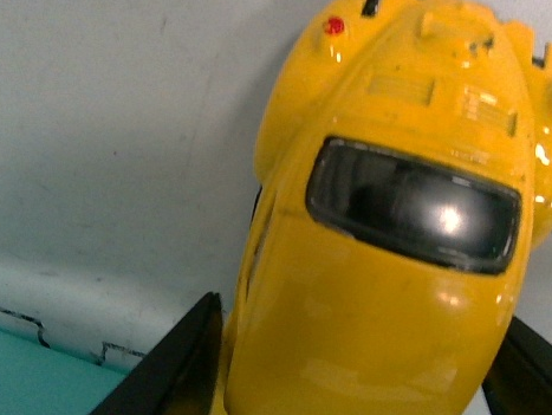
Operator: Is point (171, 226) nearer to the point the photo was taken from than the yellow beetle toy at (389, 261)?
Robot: No.
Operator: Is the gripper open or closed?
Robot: The gripper is open, with its dark fingers apart on either side of the toy car.
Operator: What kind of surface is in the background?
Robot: A plain, scuffed grey surface
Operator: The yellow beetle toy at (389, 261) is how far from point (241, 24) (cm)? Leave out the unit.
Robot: 4.8
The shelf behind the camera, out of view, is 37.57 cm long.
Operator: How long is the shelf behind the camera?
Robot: 37.57 cm
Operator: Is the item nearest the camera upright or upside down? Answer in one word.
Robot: Upright
